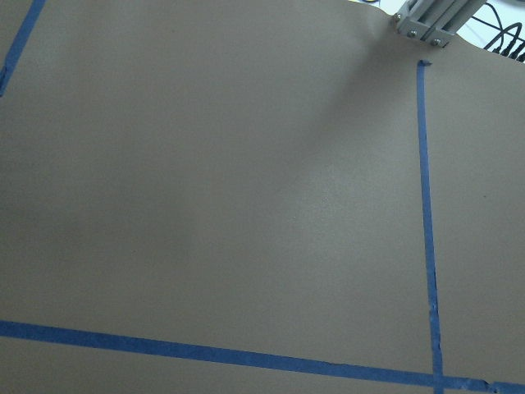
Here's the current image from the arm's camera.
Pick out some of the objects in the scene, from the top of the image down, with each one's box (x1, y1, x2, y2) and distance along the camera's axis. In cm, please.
1. blue tape: [0, 0, 46, 97], 31.9 cm
2. grey metal bracket: [394, 0, 486, 48], 43.1 cm
3. blue tape: [417, 60, 444, 394], 32.5 cm
4. blue tape: [0, 320, 525, 394], 25.4 cm

